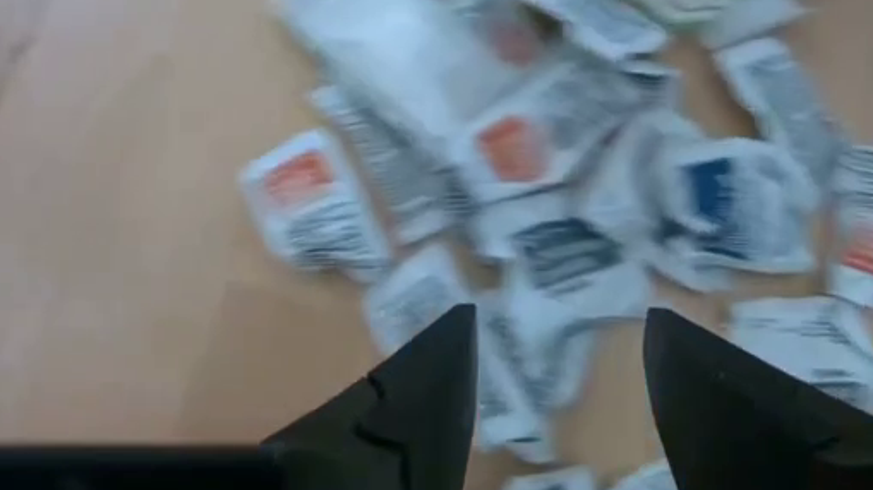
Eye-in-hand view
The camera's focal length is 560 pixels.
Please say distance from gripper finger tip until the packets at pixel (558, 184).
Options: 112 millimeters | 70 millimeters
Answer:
70 millimeters
